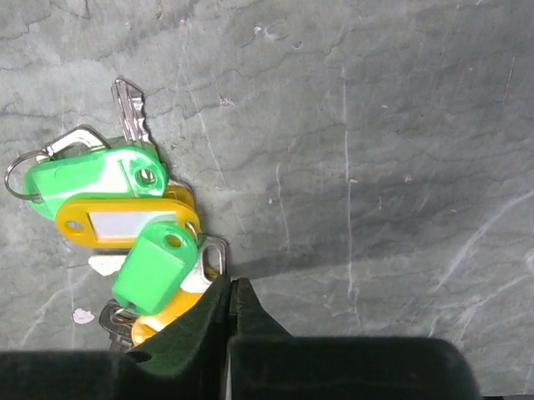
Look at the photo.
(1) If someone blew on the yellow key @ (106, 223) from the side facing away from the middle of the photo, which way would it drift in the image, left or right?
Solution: Right
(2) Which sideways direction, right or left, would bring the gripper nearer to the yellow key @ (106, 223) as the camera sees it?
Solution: Left
